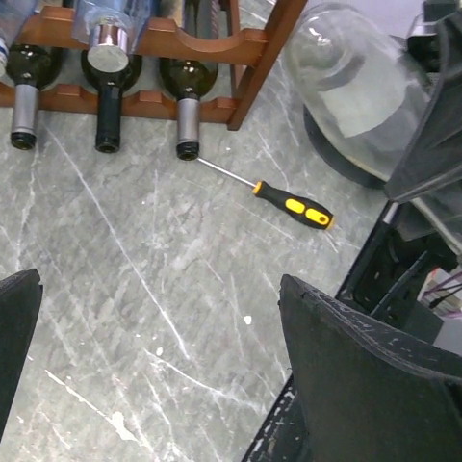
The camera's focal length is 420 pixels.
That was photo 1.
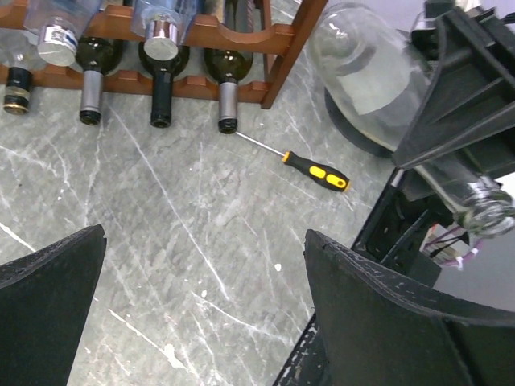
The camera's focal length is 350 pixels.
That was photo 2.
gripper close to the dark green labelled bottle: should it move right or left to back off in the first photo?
right
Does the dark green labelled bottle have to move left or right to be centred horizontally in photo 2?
right
